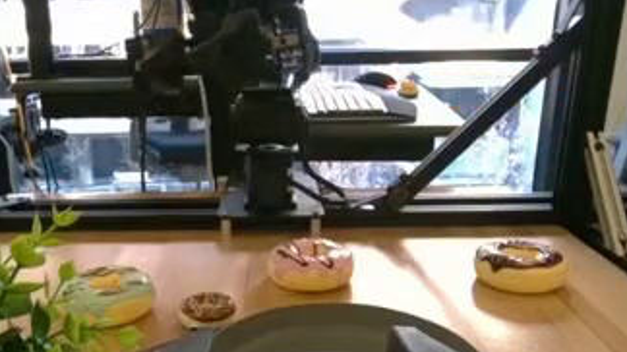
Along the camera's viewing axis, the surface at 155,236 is 0.761 meters out.
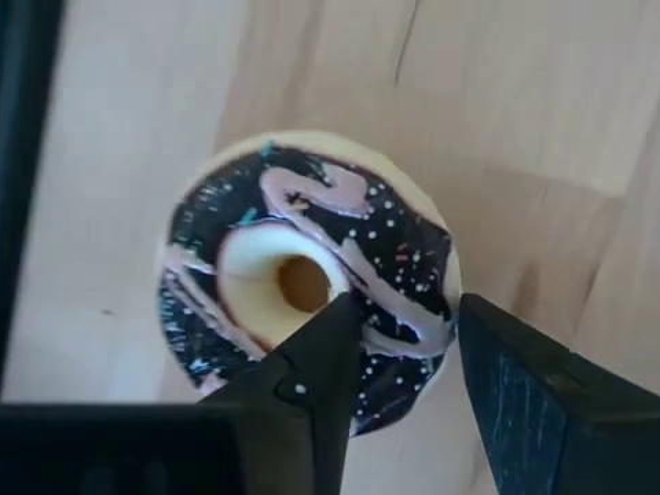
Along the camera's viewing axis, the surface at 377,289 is 0.100 meters out.
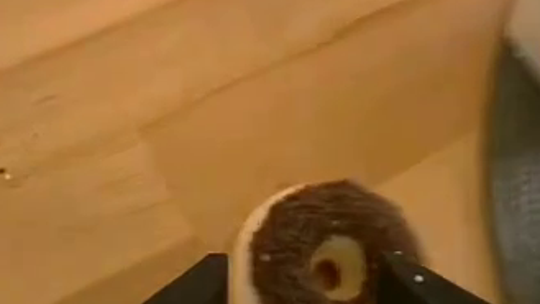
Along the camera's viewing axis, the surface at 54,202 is 0.133 meters out.
